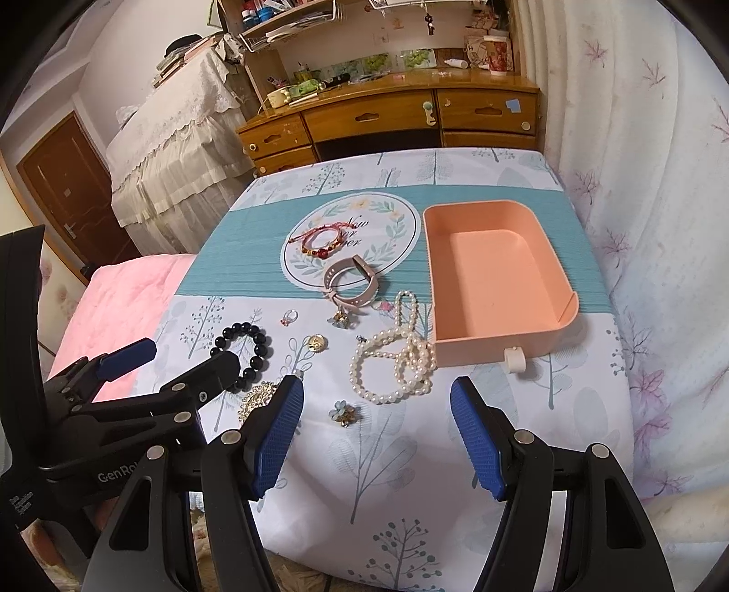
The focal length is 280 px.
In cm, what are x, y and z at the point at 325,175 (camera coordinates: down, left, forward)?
(-28.3, 10.3, 51.6)

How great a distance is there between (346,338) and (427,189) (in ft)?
0.897

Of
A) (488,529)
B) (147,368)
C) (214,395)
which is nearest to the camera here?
(214,395)

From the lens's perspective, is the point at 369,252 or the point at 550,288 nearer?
the point at 550,288

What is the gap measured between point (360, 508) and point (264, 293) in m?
0.287

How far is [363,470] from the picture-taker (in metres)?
0.212

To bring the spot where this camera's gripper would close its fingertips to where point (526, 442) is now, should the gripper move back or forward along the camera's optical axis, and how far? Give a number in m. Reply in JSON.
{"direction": "back", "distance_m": 0.058}

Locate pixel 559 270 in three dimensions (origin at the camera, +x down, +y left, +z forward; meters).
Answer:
(-0.040, -0.173, 0.221)

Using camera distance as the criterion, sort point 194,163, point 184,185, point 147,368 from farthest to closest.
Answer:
point 184,185
point 194,163
point 147,368

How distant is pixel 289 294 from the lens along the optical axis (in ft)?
1.134

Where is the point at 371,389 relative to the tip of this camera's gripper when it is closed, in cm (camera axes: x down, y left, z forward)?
(3.3, 0.6, 12.3)

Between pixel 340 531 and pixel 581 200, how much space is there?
0.832 m

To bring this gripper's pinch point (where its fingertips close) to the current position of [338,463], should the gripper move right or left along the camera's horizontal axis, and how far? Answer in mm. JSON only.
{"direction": "left", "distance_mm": 34}

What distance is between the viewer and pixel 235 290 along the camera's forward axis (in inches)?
14.92

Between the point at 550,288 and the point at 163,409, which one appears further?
the point at 550,288

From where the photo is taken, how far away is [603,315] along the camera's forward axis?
22.6cm

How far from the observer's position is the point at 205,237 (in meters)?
1.392

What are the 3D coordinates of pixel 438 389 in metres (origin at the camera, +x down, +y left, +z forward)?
(0.067, -0.056, 0.237)

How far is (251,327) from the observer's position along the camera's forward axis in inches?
12.38

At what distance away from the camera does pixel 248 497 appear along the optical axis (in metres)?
0.061

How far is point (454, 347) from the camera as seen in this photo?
0.214 metres

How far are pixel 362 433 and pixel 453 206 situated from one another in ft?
0.861

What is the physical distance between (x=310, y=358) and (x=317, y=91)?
4.103ft

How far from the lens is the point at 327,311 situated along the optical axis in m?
0.314

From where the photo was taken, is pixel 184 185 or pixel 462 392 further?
pixel 184 185

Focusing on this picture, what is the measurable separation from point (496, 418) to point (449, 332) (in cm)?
17.7

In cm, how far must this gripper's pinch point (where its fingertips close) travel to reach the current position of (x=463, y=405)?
4.3
